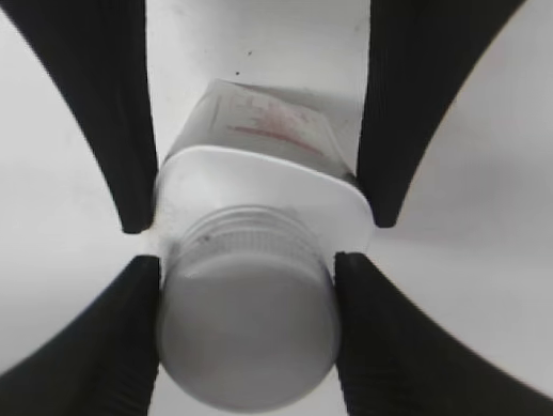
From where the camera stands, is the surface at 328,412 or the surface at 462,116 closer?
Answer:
the surface at 462,116
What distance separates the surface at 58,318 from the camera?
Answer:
246 mm
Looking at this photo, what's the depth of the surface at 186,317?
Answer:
103 mm
